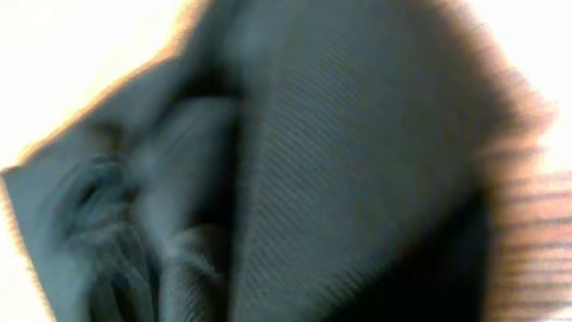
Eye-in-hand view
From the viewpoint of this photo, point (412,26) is 175 millimetres away.
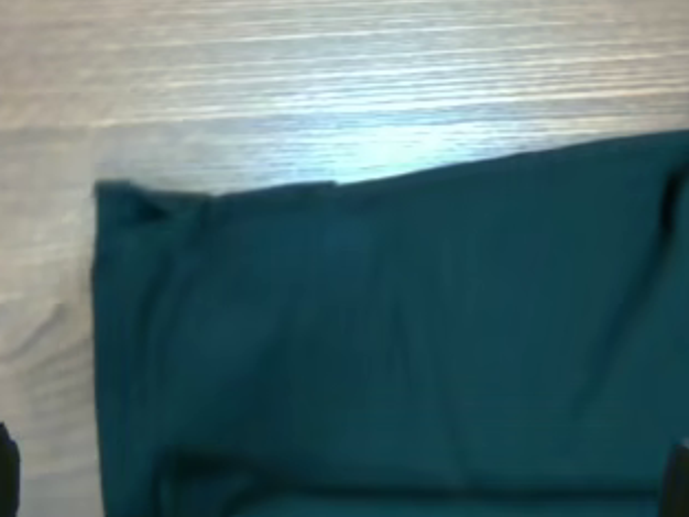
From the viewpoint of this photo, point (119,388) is 353 millimetres away.
